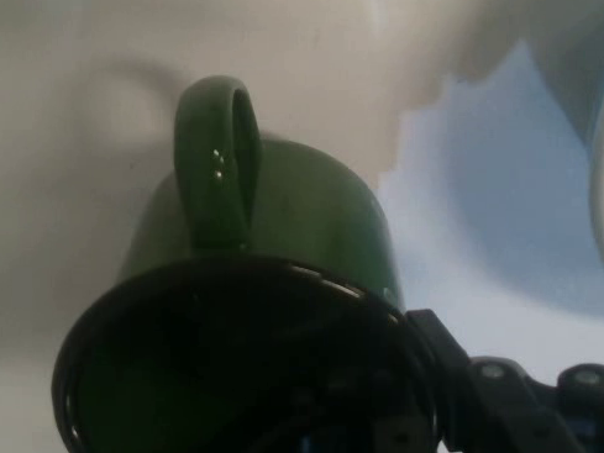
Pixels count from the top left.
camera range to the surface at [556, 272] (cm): 25.6
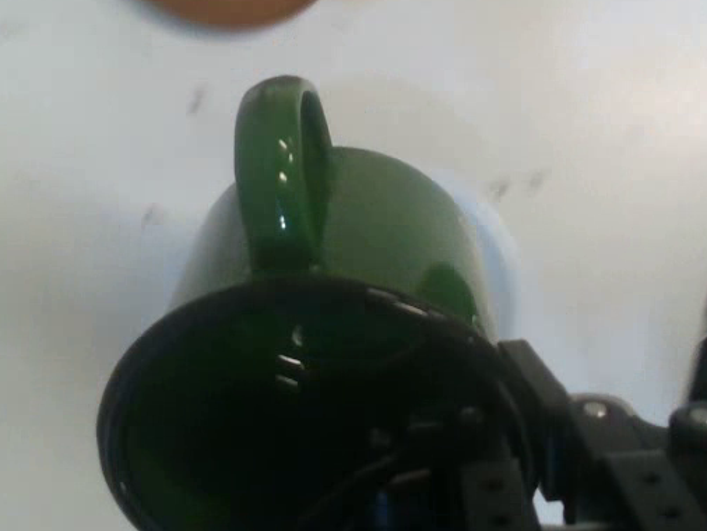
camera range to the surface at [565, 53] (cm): 43.7
